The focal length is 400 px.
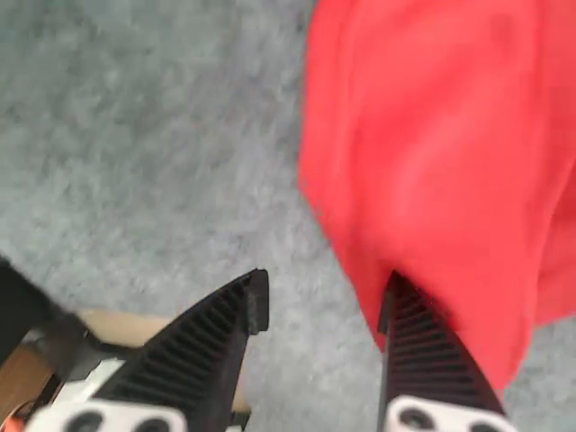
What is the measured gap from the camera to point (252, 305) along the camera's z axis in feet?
0.395

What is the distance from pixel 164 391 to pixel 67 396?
0.631 feet

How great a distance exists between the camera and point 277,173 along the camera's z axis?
0.151 metres

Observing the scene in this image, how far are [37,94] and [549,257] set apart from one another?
0.192 meters

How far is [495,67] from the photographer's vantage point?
0.414 feet

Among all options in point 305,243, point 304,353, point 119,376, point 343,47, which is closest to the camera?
point 119,376

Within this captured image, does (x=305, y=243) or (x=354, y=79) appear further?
(x=305, y=243)

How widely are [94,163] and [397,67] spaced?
112 mm

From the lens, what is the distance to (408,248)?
0.500ft

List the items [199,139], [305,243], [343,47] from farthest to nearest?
[305,243], [199,139], [343,47]

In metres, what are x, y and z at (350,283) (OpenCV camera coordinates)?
(0.023, 0.029, 0.176)

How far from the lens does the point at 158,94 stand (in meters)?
0.136

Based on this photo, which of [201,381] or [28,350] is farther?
[28,350]

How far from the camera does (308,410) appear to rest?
8.99 inches

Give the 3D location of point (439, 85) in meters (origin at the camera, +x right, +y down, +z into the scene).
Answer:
(0.045, -0.042, 0.129)

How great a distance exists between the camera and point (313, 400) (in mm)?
224

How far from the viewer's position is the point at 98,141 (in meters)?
0.145

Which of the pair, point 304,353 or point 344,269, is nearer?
point 344,269

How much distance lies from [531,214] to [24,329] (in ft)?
0.726

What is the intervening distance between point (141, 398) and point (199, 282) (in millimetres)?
105

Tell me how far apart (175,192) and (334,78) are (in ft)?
0.243

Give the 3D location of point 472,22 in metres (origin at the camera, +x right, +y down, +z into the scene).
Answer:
(0.051, -0.057, 0.119)

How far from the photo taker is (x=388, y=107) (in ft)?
0.445
